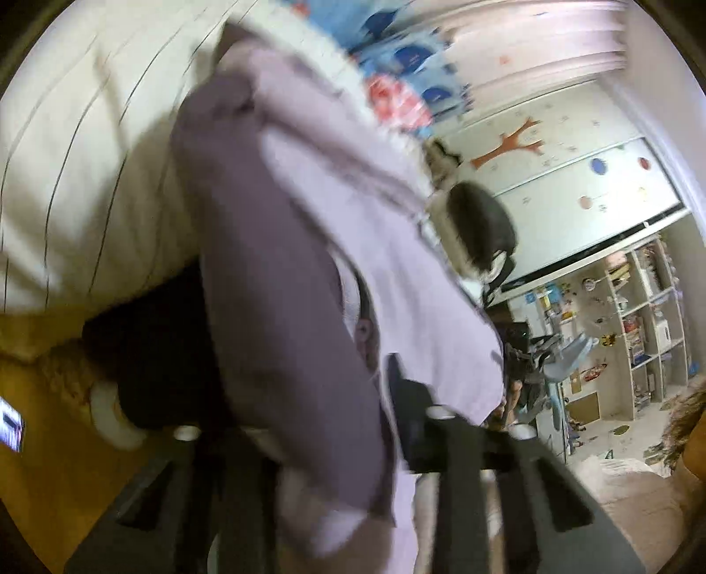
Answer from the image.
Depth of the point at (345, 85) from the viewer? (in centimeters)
78.3 cm
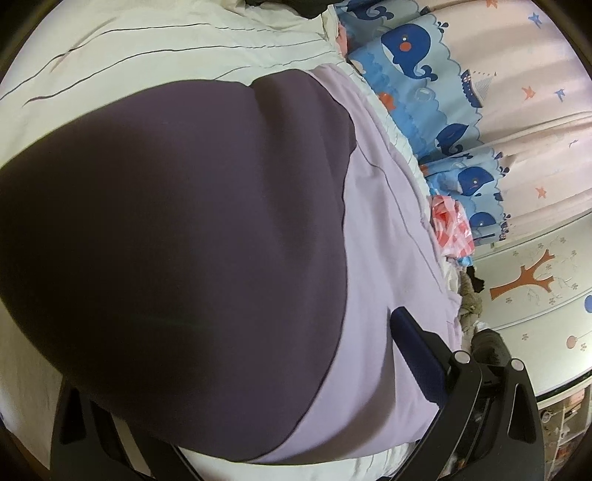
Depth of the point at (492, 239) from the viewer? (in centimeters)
124.9 cm
